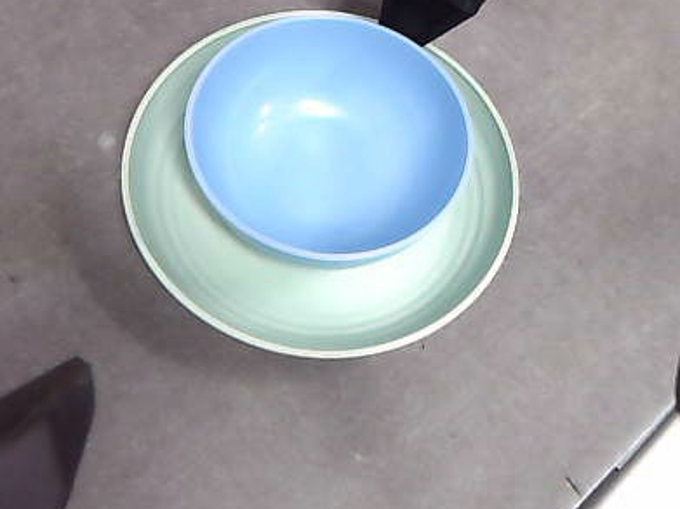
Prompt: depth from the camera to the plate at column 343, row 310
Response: 37.3 cm

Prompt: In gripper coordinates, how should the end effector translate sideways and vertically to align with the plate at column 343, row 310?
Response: 2.3 cm left; 11.4 cm down

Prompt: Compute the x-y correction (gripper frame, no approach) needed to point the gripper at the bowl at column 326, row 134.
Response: 3.5 cm left; 5.2 cm down

